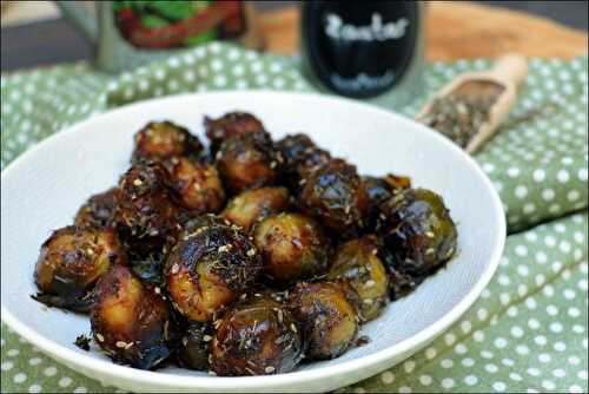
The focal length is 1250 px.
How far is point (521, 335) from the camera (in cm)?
51.8
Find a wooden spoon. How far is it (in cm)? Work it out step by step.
Location: (483, 92)
Endpoints: (432, 126), (527, 65)
Span in pixels = sqrt((527 - 432)^2 + (126 - 65)^2) = 113 px
Actual span ≈ 5.6 cm
Depth = focal length * actual span / span in pixels = 1250 * 5.6 / 113 = 61.9 cm
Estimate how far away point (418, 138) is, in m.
0.536
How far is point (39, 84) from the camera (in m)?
0.663
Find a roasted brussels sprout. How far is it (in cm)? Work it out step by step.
Location: (132, 320)
Endpoints: (104, 275), (158, 362)
Span in pixels = sqrt((158 - 104)^2 + (362 - 275)^2) = 102 px
Actual span ≈ 3.5 cm
Depth = focal length * actual span / span in pixels = 1250 * 3.5 / 102 = 42.9 cm
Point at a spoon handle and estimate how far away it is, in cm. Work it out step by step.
Location: (510, 69)
Endpoints: (489, 70), (527, 70)
Span in pixels = 527 - 489 = 38 px
Actual span ≈ 1.9 cm
Depth = focal length * actual span / span in pixels = 1250 * 1.9 / 38 = 62.5 cm
